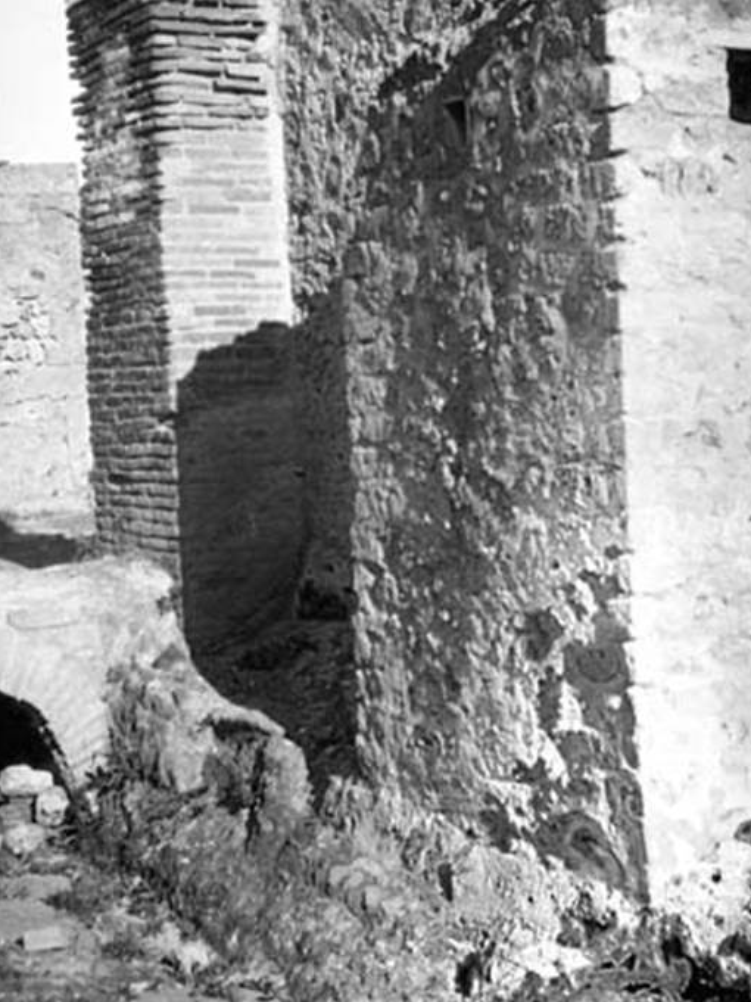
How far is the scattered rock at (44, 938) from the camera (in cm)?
591.4
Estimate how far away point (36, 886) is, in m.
6.629
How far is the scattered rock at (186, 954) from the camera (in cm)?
575.0
